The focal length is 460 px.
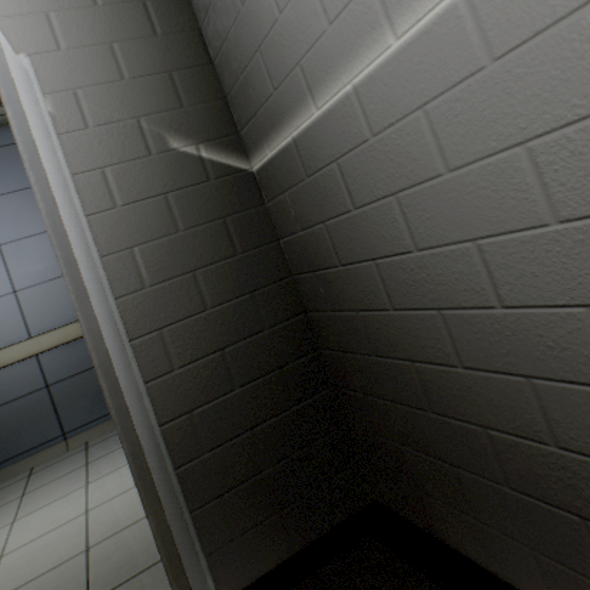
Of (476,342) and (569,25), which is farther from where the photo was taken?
(476,342)

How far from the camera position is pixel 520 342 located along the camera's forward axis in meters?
1.12

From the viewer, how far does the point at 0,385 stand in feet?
13.9

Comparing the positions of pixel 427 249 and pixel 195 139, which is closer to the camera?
pixel 427 249

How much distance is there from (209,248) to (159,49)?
0.88 m

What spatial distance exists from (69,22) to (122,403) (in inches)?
58.6

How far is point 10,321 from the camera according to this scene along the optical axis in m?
4.29

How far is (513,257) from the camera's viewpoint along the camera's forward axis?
103 centimetres

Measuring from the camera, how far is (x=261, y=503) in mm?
1909

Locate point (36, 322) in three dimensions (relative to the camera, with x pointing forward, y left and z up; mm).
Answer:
(4387, 2571, -262)

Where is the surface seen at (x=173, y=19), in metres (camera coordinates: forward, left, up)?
(1.81, 0.53, 1.21)

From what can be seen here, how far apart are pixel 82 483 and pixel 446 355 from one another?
10.4 feet

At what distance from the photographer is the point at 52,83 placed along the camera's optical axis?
5.25 ft

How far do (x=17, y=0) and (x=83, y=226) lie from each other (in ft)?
3.08

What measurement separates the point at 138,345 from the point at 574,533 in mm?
1380

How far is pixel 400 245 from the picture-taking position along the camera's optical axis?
4.35 ft

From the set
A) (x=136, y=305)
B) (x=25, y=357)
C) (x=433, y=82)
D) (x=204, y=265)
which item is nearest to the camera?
(x=433, y=82)

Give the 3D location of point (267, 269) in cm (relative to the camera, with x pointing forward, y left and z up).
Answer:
(196, 13, 12)

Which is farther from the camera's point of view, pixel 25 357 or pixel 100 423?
pixel 100 423

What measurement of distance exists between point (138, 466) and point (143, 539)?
4.46 feet

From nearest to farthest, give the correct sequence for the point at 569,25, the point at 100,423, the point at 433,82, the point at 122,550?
the point at 569,25 → the point at 433,82 → the point at 122,550 → the point at 100,423

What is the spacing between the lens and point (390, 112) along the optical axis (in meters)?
1.15

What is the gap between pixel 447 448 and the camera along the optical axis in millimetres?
1526
